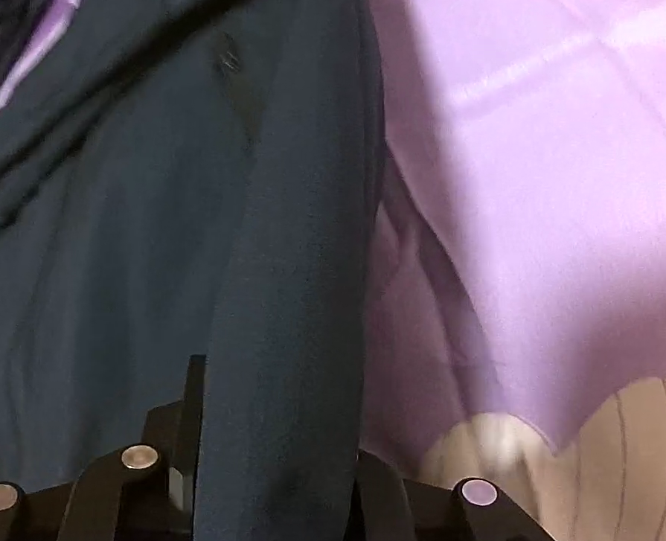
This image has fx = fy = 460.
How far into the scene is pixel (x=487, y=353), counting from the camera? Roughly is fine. 12 cm
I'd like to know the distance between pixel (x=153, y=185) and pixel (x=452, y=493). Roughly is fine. 19 cm
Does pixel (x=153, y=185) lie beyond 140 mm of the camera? yes
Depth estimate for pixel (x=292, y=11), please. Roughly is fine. 21 cm
